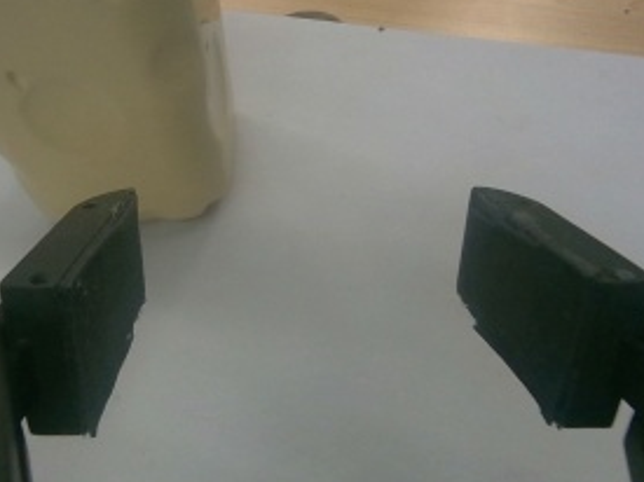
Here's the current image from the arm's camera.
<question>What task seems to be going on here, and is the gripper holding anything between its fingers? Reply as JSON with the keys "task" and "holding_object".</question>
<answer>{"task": "possibly reaching toward or moving away from a cream-coloured object", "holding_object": false}</answer>
<question>Please report the distance between the lens and the surface at x=577, y=272. Report lengths in metres. Round it.</question>
<answer>0.08 m.</answer>
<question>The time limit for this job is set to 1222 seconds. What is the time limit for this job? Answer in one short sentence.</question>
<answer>The time limit for this job is 1222 seconds.</answer>
<question>is the cup at x=83, y=76 further away than 0.077 m from cam
(Y/N)</question>
<answer>Y.</answer>
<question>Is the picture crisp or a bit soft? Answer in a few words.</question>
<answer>A bit soft and grainy.</answer>
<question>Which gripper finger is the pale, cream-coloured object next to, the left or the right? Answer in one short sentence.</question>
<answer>The cream-coloured object is next to the left gripper finger.</answer>
